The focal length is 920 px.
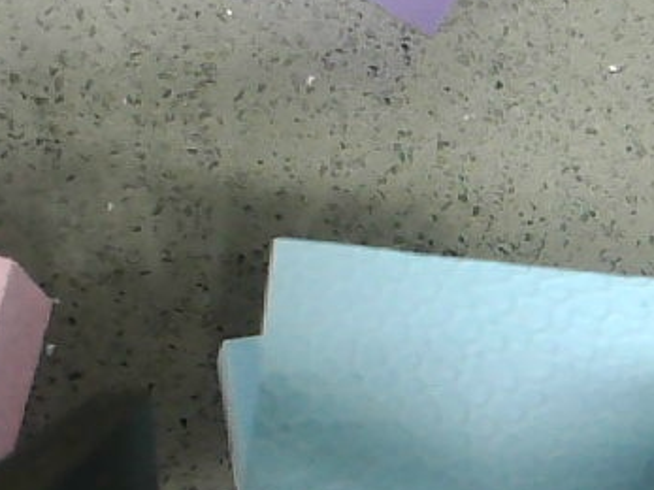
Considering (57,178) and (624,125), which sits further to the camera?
(624,125)

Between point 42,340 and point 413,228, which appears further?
point 413,228

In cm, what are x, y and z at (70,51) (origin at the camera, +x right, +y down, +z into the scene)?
(-6.6, -5.0, 25.0)

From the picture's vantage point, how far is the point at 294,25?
0.261 metres

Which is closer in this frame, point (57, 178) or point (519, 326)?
point (519, 326)

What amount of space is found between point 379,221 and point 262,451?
0.152 metres

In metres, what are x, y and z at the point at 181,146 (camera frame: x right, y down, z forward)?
(-0.038, -0.026, 0.249)

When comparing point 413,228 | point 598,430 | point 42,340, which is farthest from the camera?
point 413,228

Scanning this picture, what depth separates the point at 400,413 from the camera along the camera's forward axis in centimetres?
10.4

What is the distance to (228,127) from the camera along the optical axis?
252mm

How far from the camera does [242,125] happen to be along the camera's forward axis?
0.253m

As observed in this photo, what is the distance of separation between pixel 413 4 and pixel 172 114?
7.2 centimetres

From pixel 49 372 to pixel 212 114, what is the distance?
0.077 meters

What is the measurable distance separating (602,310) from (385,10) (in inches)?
7.04

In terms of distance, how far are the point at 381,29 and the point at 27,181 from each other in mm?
104

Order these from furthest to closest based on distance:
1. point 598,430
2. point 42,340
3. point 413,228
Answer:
1. point 413,228
2. point 42,340
3. point 598,430

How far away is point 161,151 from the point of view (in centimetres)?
24.8

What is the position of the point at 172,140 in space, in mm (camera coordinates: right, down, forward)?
(-40, -28, 249)

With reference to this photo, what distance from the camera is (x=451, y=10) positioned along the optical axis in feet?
0.884

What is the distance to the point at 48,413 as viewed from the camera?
0.231 meters

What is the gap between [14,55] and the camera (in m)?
0.248

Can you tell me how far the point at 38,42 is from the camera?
24.9cm
